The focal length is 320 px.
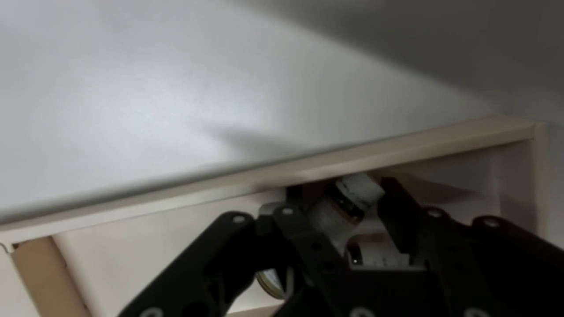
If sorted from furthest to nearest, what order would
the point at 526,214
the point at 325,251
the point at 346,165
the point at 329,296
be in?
1. the point at 526,214
2. the point at 346,165
3. the point at 325,251
4. the point at 329,296

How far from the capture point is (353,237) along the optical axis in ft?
0.572

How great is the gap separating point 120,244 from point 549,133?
24.0 cm

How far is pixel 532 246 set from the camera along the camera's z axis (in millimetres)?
105

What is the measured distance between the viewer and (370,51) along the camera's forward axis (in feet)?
0.517

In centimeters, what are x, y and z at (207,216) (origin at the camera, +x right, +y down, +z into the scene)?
(-4.2, 3.1, 17.8)

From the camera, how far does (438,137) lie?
0.489ft

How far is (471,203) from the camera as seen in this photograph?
17.3 cm

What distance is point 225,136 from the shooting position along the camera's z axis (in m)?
0.168

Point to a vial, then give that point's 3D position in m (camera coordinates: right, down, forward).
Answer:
(344, 204), at (0.028, 0.021, 0.150)

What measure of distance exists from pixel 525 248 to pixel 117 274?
0.196 meters

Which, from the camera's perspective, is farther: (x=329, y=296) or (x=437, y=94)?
(x=437, y=94)

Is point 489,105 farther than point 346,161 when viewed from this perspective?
Yes

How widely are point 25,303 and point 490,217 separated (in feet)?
0.732

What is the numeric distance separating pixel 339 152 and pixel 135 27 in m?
0.115

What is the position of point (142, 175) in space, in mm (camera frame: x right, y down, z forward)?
(-76, 8, 173)

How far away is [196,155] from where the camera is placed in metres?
0.171

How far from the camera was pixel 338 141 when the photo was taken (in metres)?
0.170
